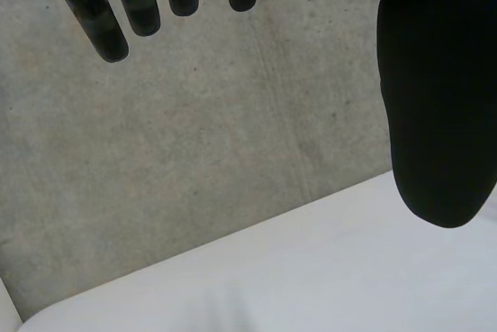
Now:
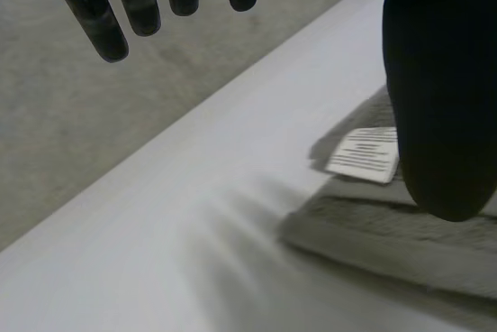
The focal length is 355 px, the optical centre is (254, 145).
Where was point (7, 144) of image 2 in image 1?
[149, 190]
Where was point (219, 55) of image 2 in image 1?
[350, 158]
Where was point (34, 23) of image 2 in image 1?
[206, 96]
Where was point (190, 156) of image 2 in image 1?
[307, 260]
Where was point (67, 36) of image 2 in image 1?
[226, 112]
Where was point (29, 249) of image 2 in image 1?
[137, 292]
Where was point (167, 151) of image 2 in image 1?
[283, 242]
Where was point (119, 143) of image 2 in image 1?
[236, 215]
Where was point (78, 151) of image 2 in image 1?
[201, 212]
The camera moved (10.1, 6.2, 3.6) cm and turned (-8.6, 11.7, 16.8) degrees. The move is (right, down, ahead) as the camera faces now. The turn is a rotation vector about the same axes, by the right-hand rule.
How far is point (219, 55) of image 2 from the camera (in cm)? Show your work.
Match in image 1: (350, 158)
Lens distortion: small
Corrected for the turn = (350, 158) rotated by (8.6, -11.7, -16.8) degrees = (269, 88)
Disparity in x = 269 - 219 = 50 px
Pixels from centre = 269 - 254 = 15 px
Depth = (focal length · move right - pixels from centre · move ahead) / disparity = (355 · 10.1 - 15 · 3.6) / 50 = (3585.5 - 54) / 50 = 3531.5 / 50 = 70.6 cm
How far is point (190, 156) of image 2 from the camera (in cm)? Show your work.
Match in image 1: (307, 260)
Lens distortion: small
Corrected for the turn = (307, 260) rotated by (8.6, -11.7, -16.8) degrees = (256, 194)
Disparity in x = 256 - 190 = 66 px
Pixels from centre = 256 - 254 = 2 px
Depth = (focal length · move right - pixels from centre · move ahead) / disparity = (355 · 10.1 - 2 · 3.6) / 66 = (3585.5 - 7.2) / 66 = 3578.3 / 66 = 54.2 cm
